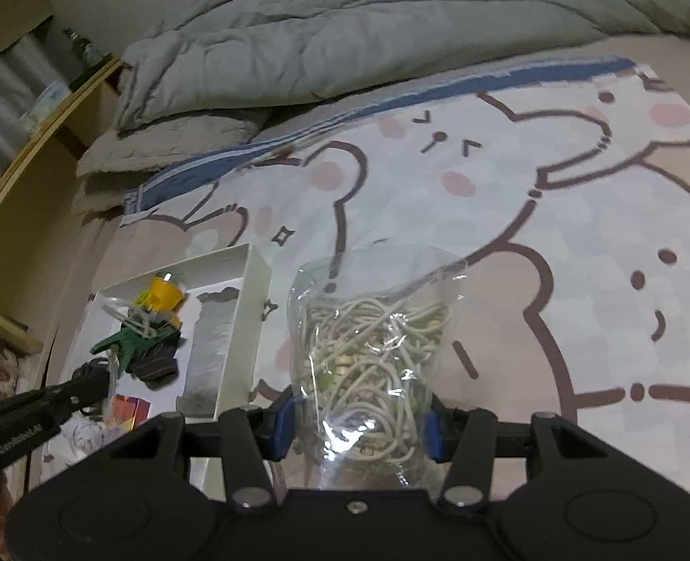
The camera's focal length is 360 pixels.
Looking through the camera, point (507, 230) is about 314 millimetres away.
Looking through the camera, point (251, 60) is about 573 millimetres away.
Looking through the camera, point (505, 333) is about 262 millimetres away.
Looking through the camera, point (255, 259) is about 397 millimetres away.
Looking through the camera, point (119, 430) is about 341 millimetres away.
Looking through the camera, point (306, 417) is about 120 millimetres away.
